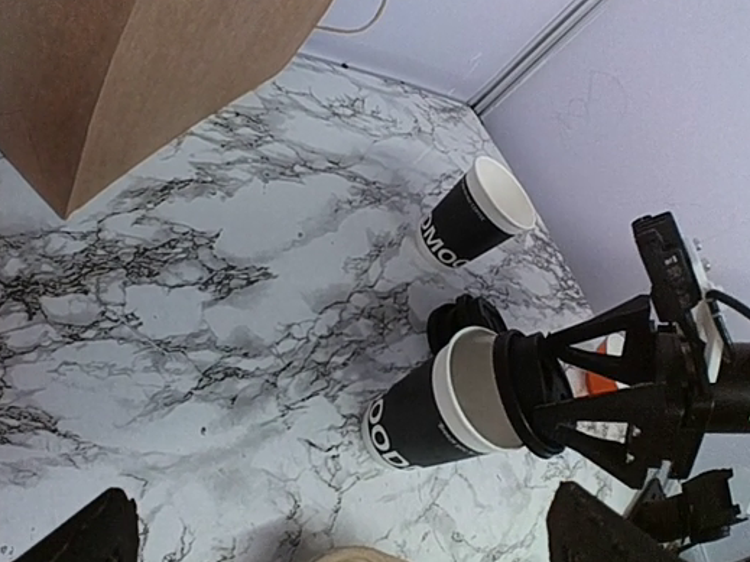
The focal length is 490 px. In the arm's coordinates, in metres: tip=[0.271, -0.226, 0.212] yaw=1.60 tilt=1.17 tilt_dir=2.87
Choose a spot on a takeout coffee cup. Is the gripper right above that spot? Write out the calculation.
Takeout coffee cup: at (422, 424)
Where the gripper would land: (138, 544)
Gap right in the image ≈ 0.151 m
Gap up in the image ≈ 0.085 m
Image right, in the arm's axes = (cos(yaw), sin(yaw)) = (cos(1.60), sin(1.60)) = (-0.029, 1.000)
Image up, in the arm's axes = (-sin(yaw), cos(yaw)) = (-1.000, -0.029)
Move = gap right × image right + gap up × image up = 0.151 × (-0.029, 1.000) + 0.085 × (-1.000, -0.029) = (-0.089, 0.149) m
Goal = tip + move = (0.271, -0.226) + (-0.089, 0.149) = (0.182, -0.077) m
Length of the move = √((-0.089)² + 0.149²) = 0.174 m
Lined up (within 0.02 m)? 0.174 ≥ 0.02, so no
